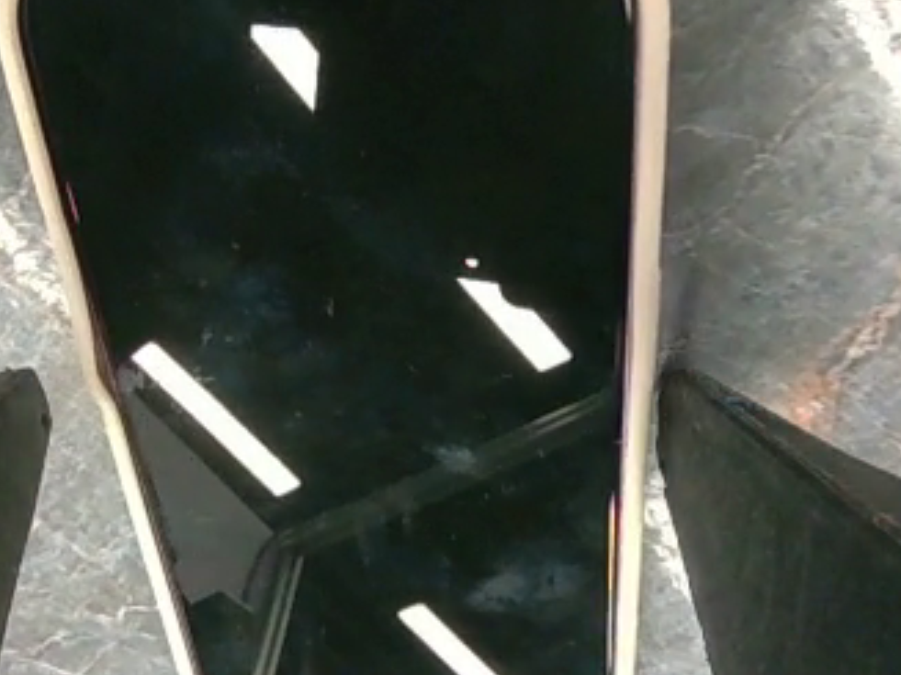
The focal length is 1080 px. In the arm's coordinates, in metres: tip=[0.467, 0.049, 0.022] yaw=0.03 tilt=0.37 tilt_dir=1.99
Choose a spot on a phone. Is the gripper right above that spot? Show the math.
Phone: pixel (343, 114)
Where the gripper would land: (350, 389)
Gap right in the image ≈ 0.000 m
Gap up in the image ≈ 0.043 m
Image right, in the arm's axes = (cos(yaw), sin(yaw)) = (cos(0.03), sin(0.03)) = (1.000, 0.030)
Image up, in the arm's axes = (-sin(yaw), cos(yaw)) = (-0.030, 1.000)
Move = gap right × image right + gap up × image up = 0.000 × (1.000, 0.030) + 0.043 × (-0.030, 1.000) = (-0.001, 0.043) m
Goal = tip + move = (0.467, 0.049) + (-0.001, 0.043) = (0.466, 0.092) m
Length of the move = √((-0.001)² + 0.043²) = 0.043 m
Lined up (within 0.02 m)? 0.043 ≥ 0.02, so no
